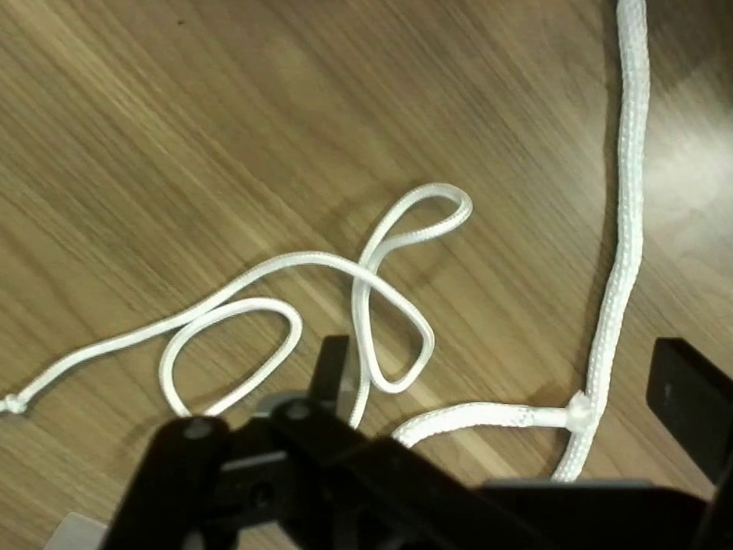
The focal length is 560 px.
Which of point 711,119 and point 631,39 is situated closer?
point 631,39

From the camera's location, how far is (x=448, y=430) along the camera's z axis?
0.355 meters

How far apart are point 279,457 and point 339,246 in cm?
21.0

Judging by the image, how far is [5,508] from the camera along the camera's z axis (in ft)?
1.136

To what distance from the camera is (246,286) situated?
1.037 feet

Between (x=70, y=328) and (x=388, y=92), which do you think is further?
(x=70, y=328)

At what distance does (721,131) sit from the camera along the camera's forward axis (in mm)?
312

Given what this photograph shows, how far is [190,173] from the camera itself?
29.6 cm

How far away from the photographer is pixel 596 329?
343mm

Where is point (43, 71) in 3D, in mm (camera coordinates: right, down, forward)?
(-155, -98, 278)

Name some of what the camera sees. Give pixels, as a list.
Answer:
- thick rope (633, 153)
- thinner looped rope (318, 258)

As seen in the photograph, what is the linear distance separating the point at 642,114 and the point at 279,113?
19.4 cm

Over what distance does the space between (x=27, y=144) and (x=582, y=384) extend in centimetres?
34.2

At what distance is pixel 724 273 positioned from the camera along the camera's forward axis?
0.338 metres

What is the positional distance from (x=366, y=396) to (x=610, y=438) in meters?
0.169

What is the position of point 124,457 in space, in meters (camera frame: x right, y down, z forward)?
(-0.144, 0.109, 0.342)

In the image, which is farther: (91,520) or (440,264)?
(91,520)

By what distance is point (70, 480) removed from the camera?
34.4 cm
